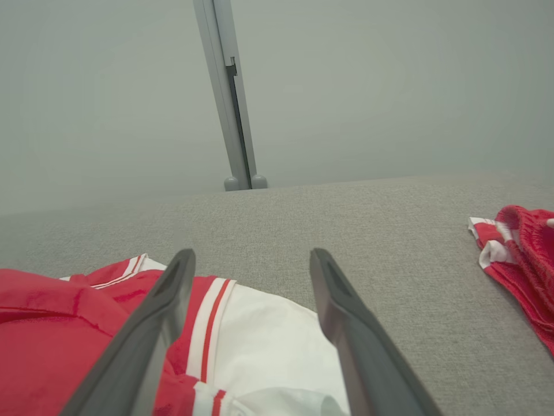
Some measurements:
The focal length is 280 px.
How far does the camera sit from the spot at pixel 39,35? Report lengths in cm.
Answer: Approximately 58.4 cm.
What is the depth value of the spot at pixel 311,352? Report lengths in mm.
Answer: It's 176 mm away.
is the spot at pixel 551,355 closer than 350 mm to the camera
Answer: Yes
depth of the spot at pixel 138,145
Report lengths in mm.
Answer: Roughly 719 mm from the viewpoint.
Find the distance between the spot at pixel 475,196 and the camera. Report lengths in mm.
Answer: It's 348 mm away.
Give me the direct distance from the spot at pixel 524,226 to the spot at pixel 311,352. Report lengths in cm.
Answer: 18.1 cm or so.
